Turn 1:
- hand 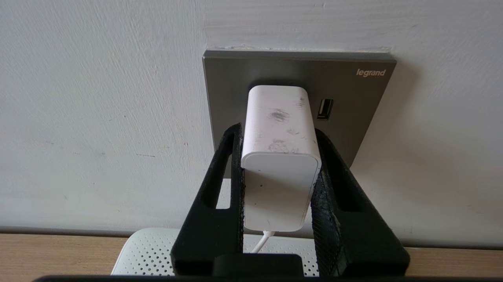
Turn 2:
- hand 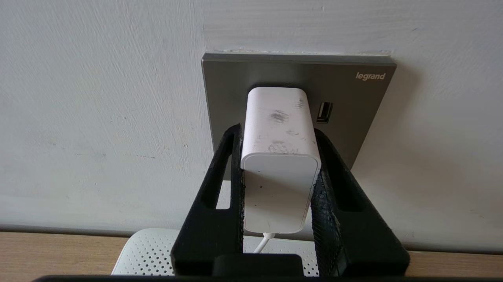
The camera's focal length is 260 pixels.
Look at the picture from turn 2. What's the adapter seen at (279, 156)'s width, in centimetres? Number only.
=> 3.0
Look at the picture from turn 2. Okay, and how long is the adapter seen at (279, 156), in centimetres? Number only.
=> 7.0
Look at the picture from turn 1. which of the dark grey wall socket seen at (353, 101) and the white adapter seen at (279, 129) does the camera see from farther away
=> dark grey wall socket
